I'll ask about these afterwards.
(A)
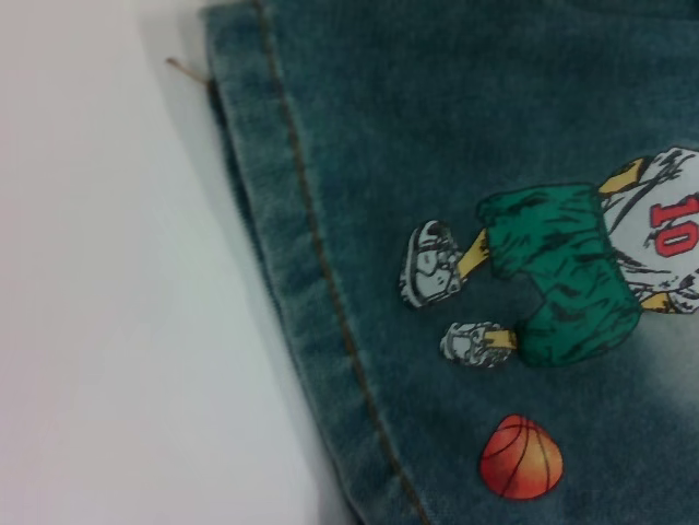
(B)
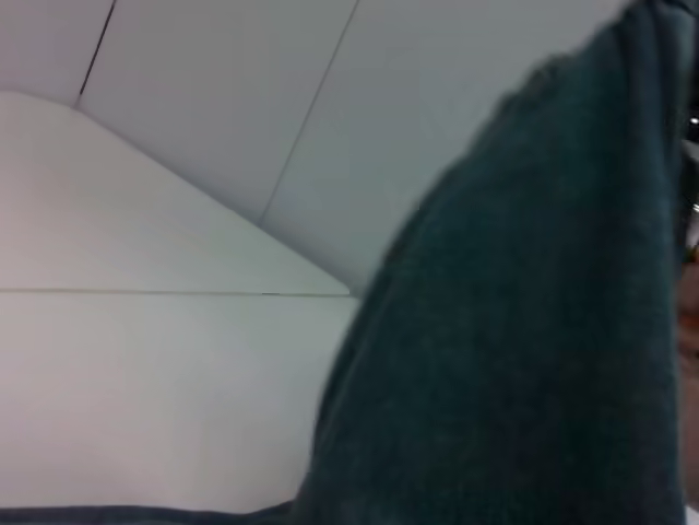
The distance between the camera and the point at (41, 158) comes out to 69.3 centimeters.
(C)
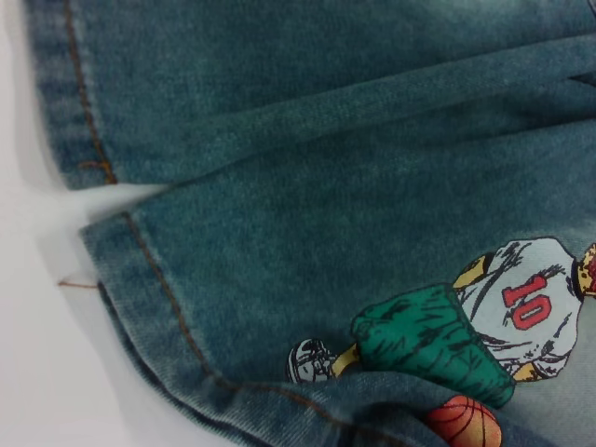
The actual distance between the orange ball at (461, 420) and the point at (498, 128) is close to 12.3 centimeters.
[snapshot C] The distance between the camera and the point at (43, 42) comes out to 19.2 centimeters.
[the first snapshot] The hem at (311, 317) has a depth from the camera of 19.3 centimeters.
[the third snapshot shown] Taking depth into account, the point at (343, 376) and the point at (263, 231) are 6.1 centimeters apart.
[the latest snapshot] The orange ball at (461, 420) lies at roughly 20.9 centimeters from the camera.
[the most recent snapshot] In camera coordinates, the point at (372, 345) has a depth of 21.8 centimeters.
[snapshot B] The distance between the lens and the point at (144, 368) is 38.3 centimeters.
